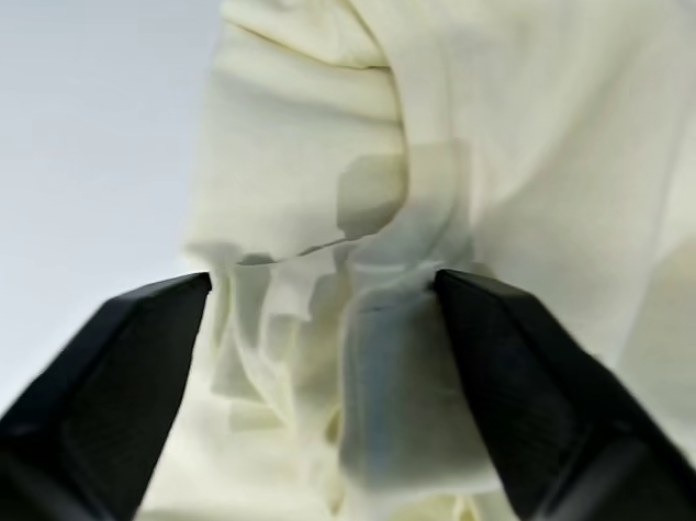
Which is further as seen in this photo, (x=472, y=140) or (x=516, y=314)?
(x=472, y=140)

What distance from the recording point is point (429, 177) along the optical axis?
4.23 inches

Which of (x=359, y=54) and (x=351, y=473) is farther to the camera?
(x=359, y=54)

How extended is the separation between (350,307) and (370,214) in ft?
0.125

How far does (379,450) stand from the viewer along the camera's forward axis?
0.237 ft

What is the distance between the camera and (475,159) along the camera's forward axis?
0.350ft

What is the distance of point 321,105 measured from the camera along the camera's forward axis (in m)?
0.118

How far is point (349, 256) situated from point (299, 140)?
1.87 inches

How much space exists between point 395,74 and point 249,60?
0.053 m

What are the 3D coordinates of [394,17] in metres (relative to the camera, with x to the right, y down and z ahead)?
(0.015, -0.077, 0.109)

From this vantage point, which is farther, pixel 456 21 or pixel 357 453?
pixel 456 21

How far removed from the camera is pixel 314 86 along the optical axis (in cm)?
11.9

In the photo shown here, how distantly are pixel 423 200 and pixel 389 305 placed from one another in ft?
0.124

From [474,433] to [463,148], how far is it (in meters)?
0.083

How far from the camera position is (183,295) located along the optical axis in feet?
0.281

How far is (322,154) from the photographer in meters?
0.116

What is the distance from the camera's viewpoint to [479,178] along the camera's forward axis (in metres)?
0.107

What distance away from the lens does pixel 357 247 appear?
9.9 cm

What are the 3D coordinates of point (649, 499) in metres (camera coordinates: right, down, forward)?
(0.039, 0.031, 0.040)

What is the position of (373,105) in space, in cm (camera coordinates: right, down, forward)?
(0.9, -5.3, 11.6)

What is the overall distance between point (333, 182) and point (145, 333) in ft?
0.238
